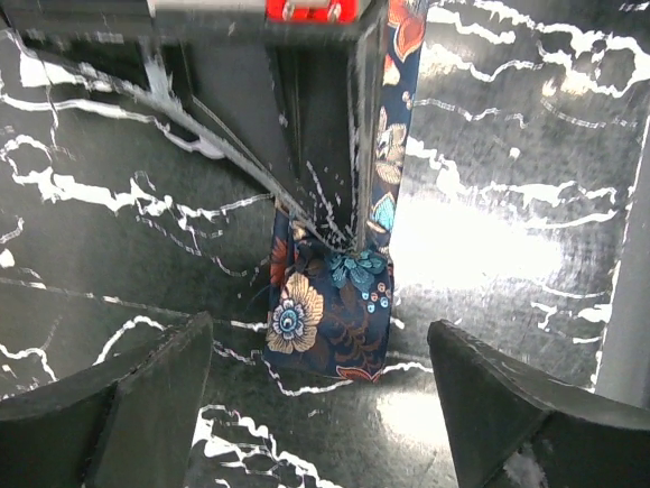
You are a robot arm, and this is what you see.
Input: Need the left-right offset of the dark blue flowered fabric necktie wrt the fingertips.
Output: Right 3 mm
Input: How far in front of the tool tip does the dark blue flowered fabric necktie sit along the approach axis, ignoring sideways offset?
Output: 16 mm
